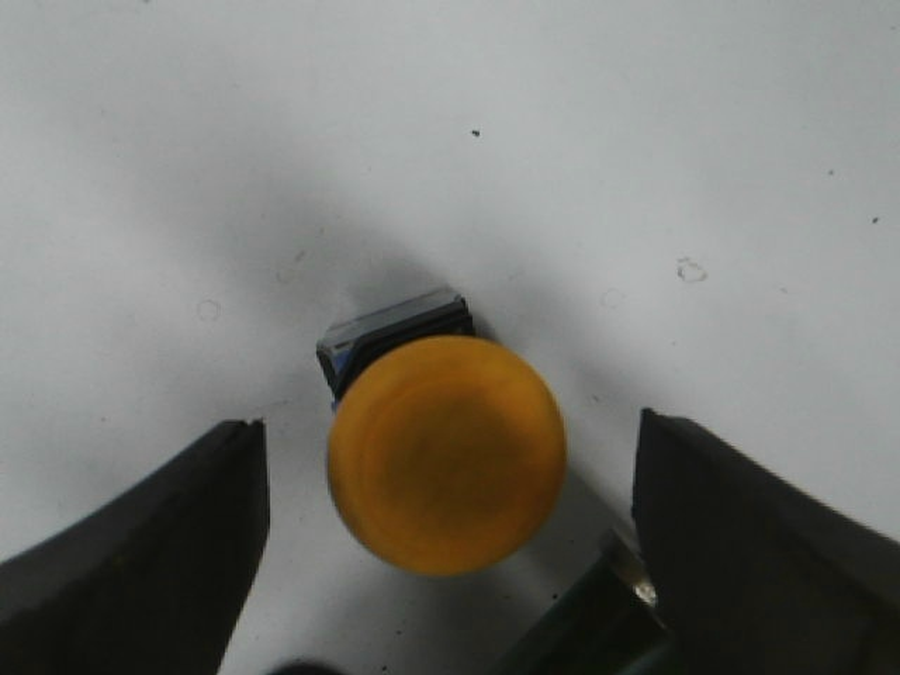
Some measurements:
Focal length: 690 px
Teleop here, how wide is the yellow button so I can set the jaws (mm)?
My estimate is 38 mm.
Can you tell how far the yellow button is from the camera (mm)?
Around 107 mm.
